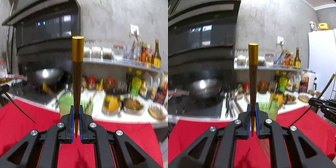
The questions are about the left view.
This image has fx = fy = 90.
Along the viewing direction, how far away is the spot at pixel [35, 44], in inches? 31 in
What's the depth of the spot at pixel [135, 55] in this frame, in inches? 23 in
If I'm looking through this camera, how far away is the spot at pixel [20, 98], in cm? 55 cm
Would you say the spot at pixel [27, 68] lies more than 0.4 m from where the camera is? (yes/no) yes
